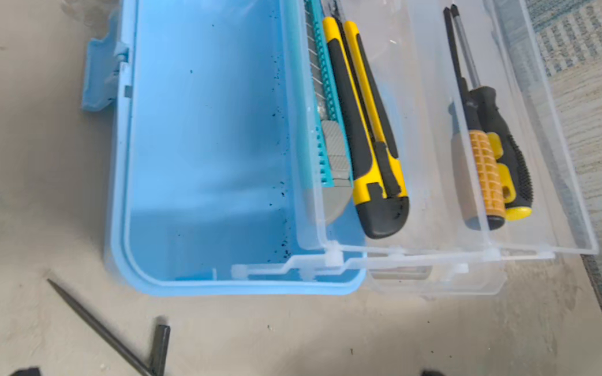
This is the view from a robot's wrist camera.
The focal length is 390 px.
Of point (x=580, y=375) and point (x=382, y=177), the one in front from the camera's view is point (x=382, y=177).
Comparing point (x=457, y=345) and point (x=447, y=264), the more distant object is point (x=457, y=345).
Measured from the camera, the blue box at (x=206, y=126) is 285mm away.
